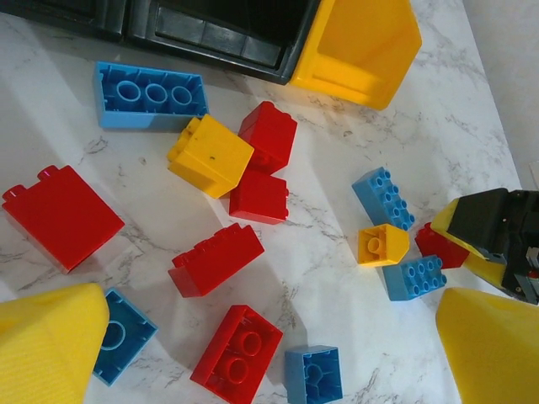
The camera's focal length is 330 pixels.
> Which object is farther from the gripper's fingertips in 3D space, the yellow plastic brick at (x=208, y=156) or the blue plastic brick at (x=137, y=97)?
blue plastic brick
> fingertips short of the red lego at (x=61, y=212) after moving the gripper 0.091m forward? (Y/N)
N
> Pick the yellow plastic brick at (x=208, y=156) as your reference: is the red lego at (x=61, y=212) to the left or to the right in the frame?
left
